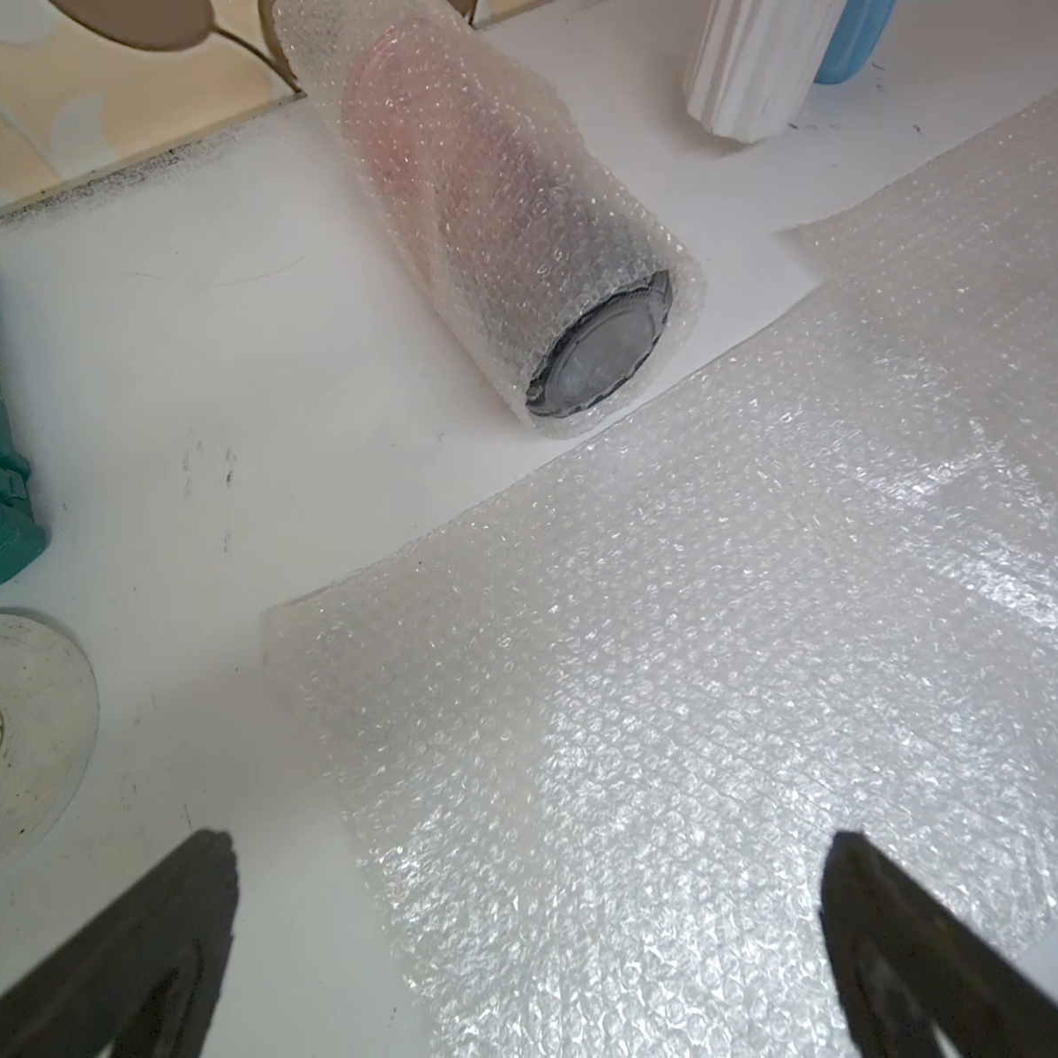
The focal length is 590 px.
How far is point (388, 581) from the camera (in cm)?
32.5
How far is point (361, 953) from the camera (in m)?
0.266
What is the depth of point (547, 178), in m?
0.289
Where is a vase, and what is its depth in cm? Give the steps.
Position in the image: (599, 367)
Edge pixels: (412, 270), (574, 161)
Apparent size = √((574 - 412)² + (270 - 161)²) = 195 px
True size ≈ 11.1 cm
Distance = focal length · true size / apparent size = 590 · 11.1 / 195 = 33.6 cm
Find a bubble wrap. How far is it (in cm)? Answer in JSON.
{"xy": [489, 210], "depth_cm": 29.7}
